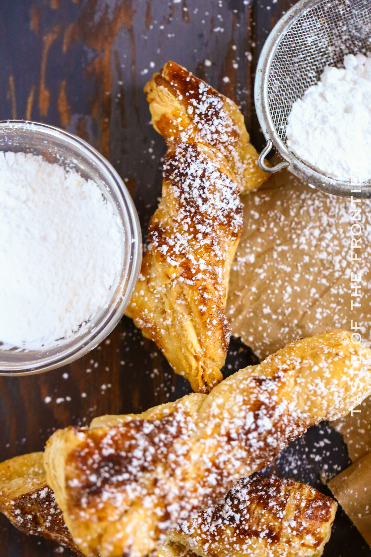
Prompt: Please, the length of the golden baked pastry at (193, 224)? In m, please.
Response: 0.125 meters.

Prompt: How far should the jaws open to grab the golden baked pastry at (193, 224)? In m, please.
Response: 0.036 meters.

